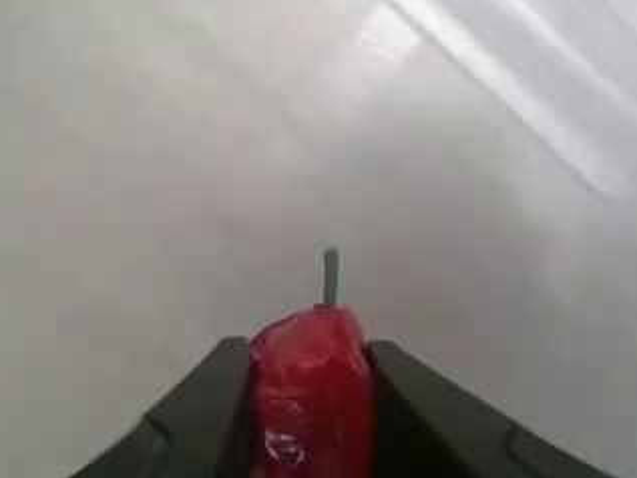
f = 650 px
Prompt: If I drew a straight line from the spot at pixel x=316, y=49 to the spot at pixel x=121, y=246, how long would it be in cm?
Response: 6.2

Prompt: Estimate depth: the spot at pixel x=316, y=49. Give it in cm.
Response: 13.9

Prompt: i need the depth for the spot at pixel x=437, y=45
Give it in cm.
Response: 13.5

